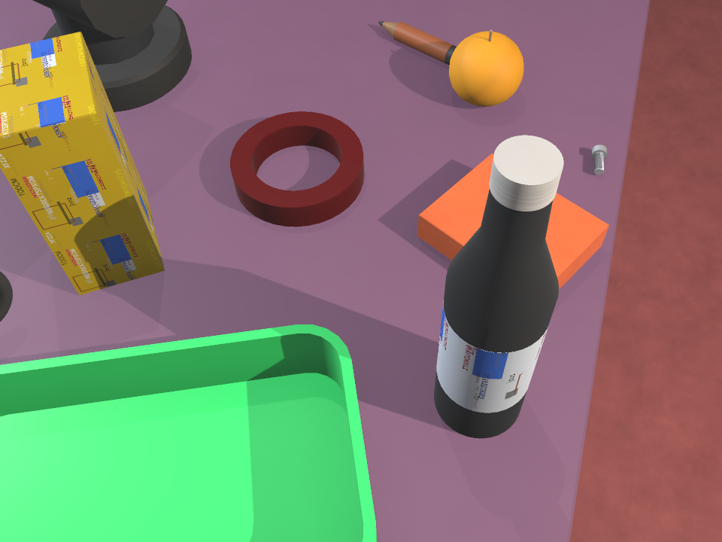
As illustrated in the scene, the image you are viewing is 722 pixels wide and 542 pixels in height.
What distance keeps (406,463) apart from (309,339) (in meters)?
0.10

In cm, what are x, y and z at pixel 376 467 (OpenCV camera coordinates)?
(1.0, 12.8, 47.5)

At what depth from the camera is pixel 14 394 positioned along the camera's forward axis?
482 millimetres

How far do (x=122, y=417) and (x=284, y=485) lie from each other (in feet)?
0.41

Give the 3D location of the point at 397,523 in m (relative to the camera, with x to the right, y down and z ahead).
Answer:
(0.023, 0.157, 0.454)

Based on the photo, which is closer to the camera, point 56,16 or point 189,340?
point 189,340

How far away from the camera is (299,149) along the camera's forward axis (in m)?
0.65

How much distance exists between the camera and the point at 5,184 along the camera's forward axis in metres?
0.64

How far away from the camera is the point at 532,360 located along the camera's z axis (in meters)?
0.41

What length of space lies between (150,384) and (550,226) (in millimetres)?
314

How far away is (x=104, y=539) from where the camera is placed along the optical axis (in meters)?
0.45

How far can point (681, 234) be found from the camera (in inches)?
59.63

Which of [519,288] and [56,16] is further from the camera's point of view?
[56,16]

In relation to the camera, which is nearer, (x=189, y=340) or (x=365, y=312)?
(x=189, y=340)

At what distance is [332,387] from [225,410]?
0.247 ft

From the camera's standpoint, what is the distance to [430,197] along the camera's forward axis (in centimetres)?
61.0

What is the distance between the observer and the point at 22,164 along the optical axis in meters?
0.45
